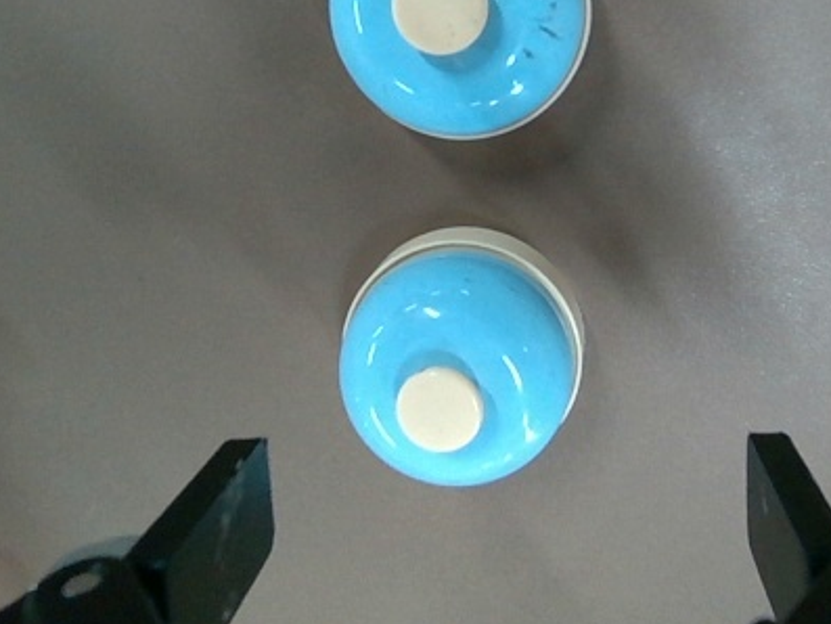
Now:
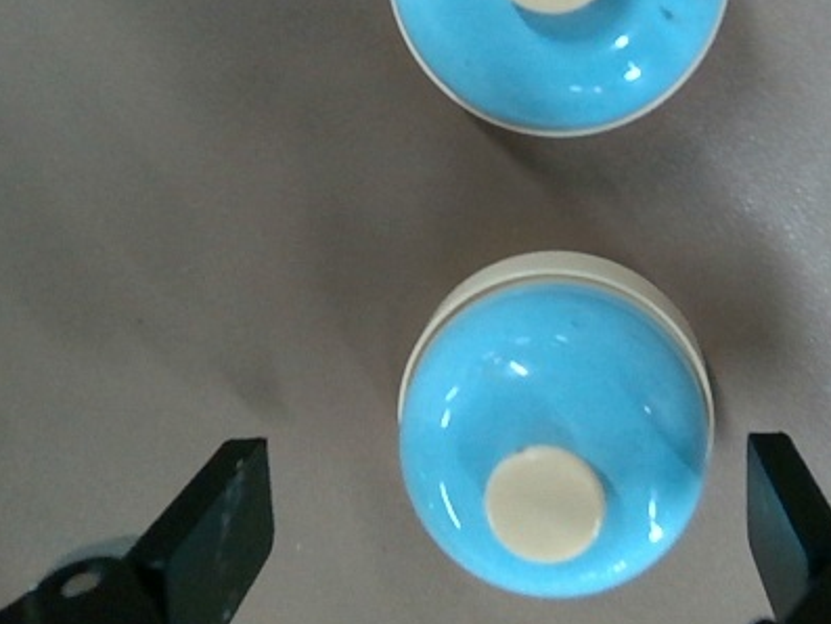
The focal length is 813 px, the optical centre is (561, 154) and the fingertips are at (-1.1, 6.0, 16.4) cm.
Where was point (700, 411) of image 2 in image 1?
[567, 346]
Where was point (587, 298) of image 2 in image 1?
[483, 262]
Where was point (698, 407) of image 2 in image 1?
[565, 343]
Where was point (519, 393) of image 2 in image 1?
[426, 330]
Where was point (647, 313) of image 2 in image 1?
[529, 273]
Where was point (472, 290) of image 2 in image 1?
[402, 252]
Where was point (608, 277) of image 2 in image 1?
[501, 246]
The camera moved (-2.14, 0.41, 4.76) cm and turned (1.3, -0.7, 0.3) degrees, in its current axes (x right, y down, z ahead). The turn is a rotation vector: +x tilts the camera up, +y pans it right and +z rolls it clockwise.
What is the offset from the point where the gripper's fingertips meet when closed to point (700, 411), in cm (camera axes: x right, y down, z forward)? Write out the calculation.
Match in image 1: (567, 346)
Lens distortion: small
Corrected for the turn = (567, 346) rotated by (-1.3, 0.7, -0.3) degrees = (578, 366)
Disparity in x = 578 − 700 = -122 px
Pixels from centre = 578 − 561 = 17 px
Depth = (focal length × move right − pixels from centre × move ahead) / disparity = (813 × (-2.14) − 17 × 4.76) / (-122) = (-1739.82 − 80.92) / (-122) = -1820.74 / (-122) = 14.9 cm
Right of the camera = (x − centre x) × depth / focal length = (700 − 561) × 14.9 / 813 = 2.5 cm
Down from the camera = (y − centre y) × depth / focal length = (411 − 154) × 14.9 / 813 = 4.7 cm
From the fingertips = (right, down, depth) − fingertips = (2.5, 4.7, 14.9) − (-1.1, 6.0, 16.4) = (3.6, -1.3, -1.5) cm
Between the fingers? maybe
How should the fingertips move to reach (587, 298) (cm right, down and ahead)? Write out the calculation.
Match in image 1: (483, 262)
Lens distortion: small
Corrected for the turn = (483, 262) rotated by (-1.3, 0.7, -0.3) degrees = (493, 281)
Disparity in x = 493 − 587 = -94 px
Pixels from centre = 493 − 561 = -68 px
Depth = (focal length × move right − pixels from centre × move ahead) / disparity = (813 × (-2.14) − (-68) × 4.76) / (-94) = (-1739.82 − (-323.68)) / (-94) = -1416.14 / (-94) = 15.1 cm
Right of the camera = (x − centre x) × depth / focal length = (587 − 561) × 15.1 / 813 = 0.5 cm
Down from the camera = (y − centre y) × depth / focal length = (298 − 154) × 15.1 / 813 = 2.7 cm
From the fingertips = (right, down, depth) − fingertips = (0.5, 2.7, 15.1) − (-1.1, 6.0, 16.4) = (1.6, -3.3, -1.3) cm
Between the fingers? no
